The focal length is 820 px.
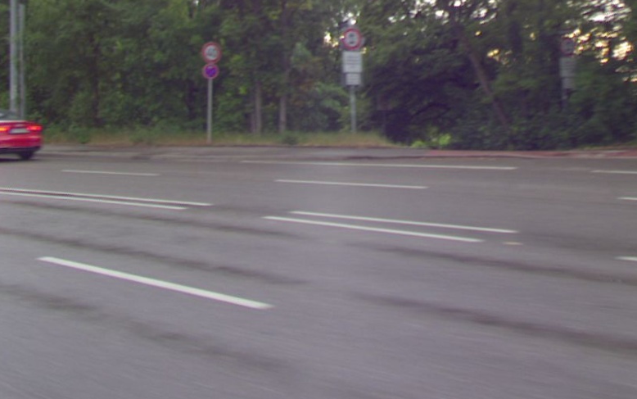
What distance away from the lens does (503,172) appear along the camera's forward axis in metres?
14.8

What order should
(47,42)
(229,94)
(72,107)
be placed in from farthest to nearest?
1. (72,107)
2. (47,42)
3. (229,94)

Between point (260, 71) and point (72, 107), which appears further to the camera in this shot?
point (72, 107)

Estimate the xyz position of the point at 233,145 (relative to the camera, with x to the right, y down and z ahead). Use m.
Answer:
(-2.41, -1.52, 23.35)

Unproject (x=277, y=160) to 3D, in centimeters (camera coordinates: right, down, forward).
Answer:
(-97, -89, 1931)

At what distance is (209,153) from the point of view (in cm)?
2128

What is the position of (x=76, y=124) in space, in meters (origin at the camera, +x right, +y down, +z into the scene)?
(-8.59, -2.60, 29.35)

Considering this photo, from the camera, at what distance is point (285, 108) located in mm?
24897

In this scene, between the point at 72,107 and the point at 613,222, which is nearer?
the point at 613,222

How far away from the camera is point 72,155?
2290 centimetres

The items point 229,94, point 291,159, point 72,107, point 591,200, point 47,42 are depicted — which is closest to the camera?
point 591,200

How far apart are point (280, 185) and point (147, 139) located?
40.9ft

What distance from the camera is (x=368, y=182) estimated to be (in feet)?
45.3

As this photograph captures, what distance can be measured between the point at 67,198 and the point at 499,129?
15.7 meters

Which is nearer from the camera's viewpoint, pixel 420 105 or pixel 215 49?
pixel 215 49

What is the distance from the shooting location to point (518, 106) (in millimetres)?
24722

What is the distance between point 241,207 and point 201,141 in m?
14.0

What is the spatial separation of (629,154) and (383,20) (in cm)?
1579

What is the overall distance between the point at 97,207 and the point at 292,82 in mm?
15284

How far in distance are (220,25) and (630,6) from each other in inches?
503

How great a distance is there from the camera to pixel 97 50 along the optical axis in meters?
28.9

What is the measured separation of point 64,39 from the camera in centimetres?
2779

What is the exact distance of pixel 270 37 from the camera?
81.5 feet
